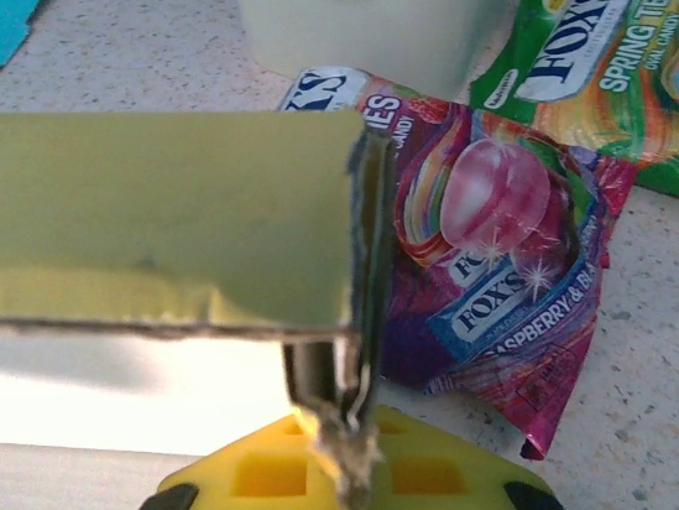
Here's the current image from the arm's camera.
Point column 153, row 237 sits 2 inches from the camera.
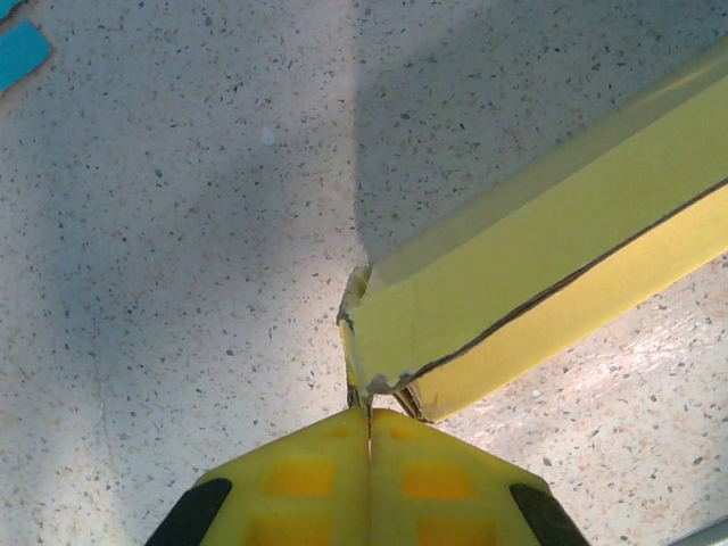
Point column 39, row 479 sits 10 inches from the camera.
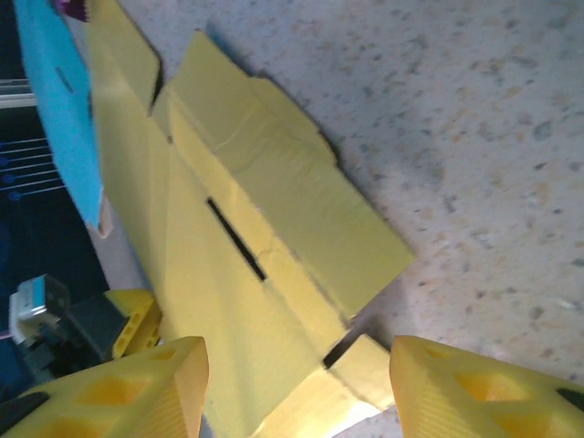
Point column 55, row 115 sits 18 inches from the camera.
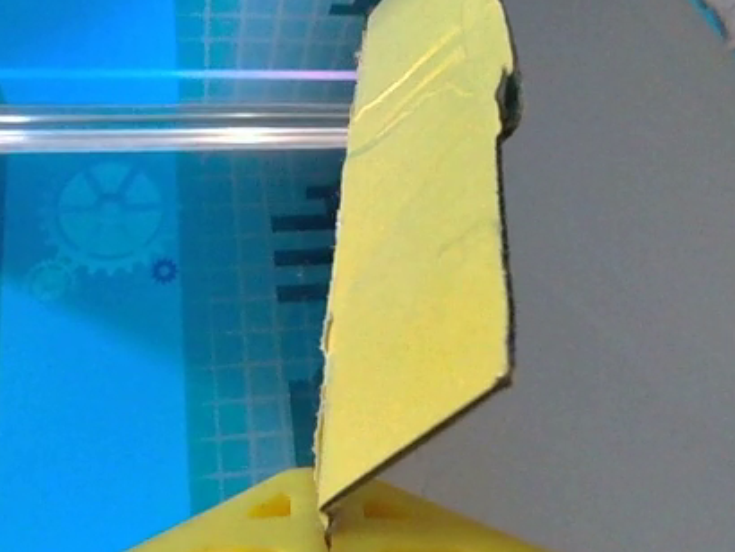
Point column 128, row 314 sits 29 inches from the camera.
